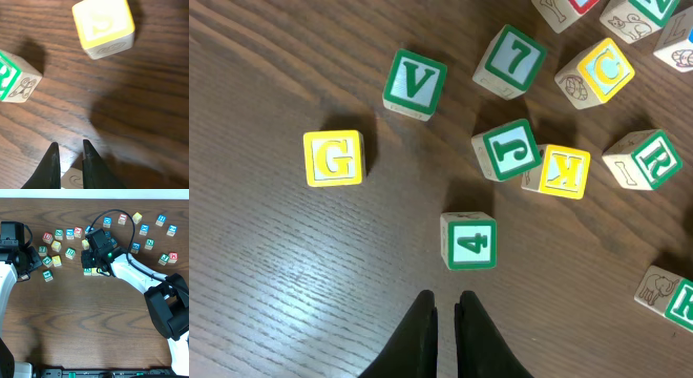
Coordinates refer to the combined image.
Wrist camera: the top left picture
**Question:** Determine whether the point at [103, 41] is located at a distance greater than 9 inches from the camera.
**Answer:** No

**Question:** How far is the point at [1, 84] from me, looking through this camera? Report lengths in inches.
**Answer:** 4.5 inches

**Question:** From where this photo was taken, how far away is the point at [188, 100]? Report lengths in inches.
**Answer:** 4.7 inches

